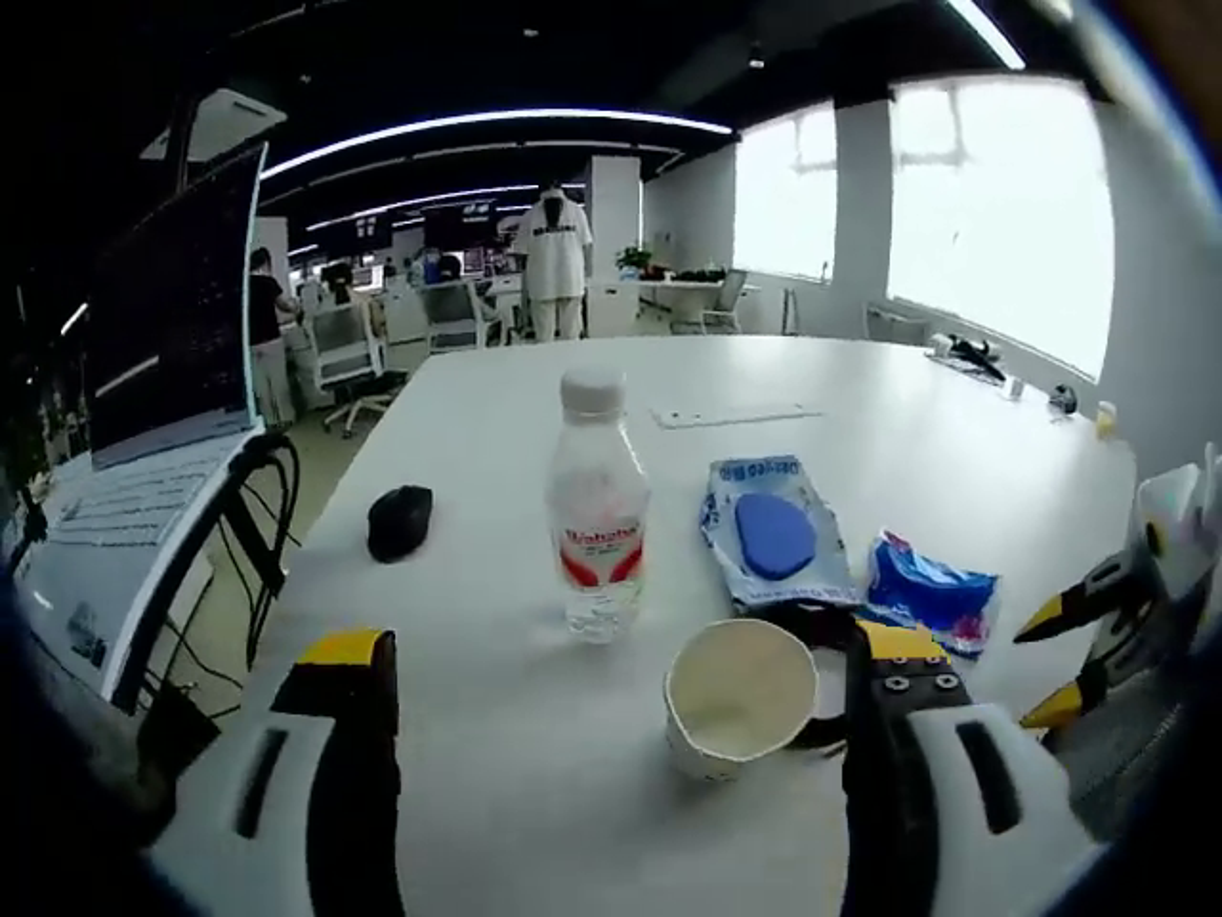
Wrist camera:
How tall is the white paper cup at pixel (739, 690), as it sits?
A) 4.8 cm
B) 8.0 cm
B
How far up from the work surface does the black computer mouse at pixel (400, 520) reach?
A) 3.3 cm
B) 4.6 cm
A
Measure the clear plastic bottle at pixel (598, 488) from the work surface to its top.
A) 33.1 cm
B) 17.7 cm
B
